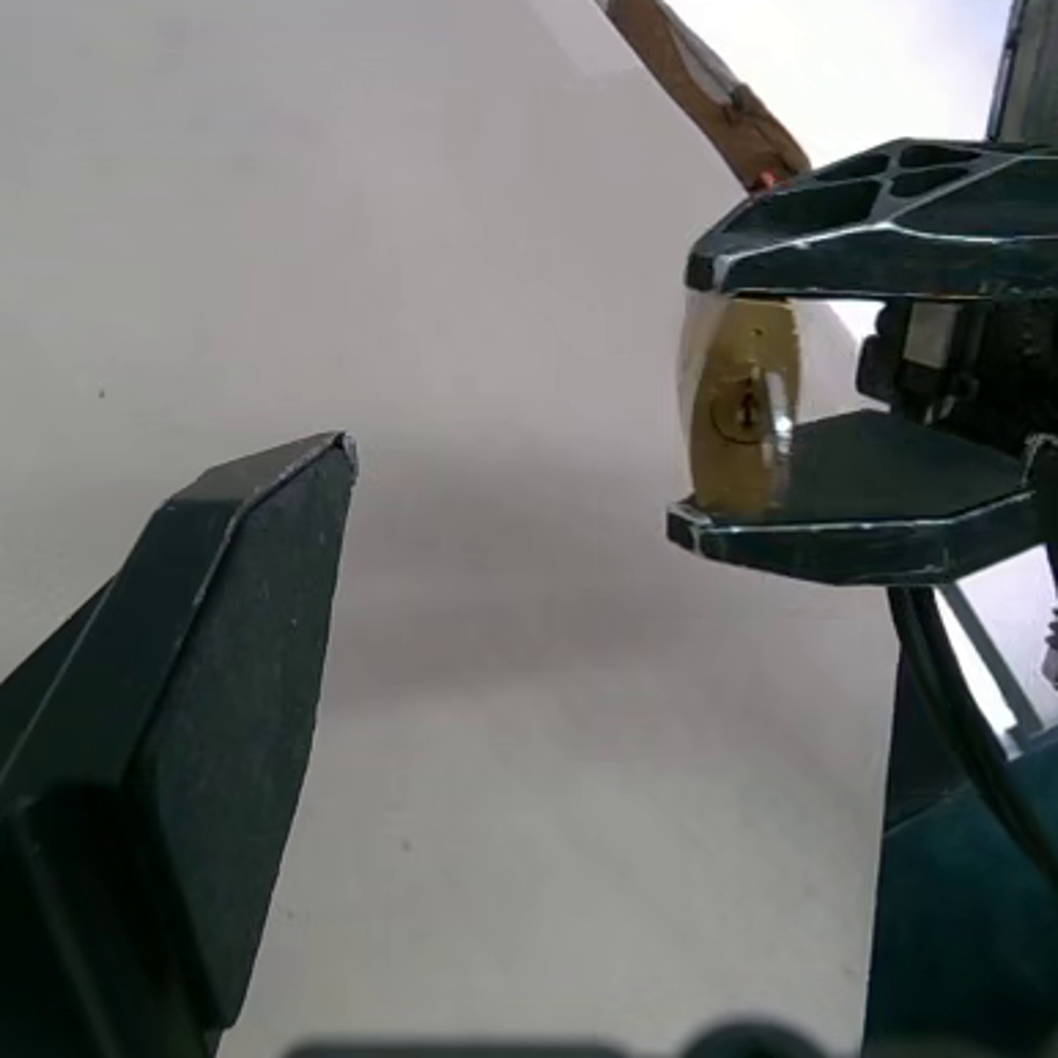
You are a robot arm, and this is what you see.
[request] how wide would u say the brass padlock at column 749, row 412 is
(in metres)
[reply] 0.012
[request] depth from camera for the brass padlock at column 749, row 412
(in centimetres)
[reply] 11.3
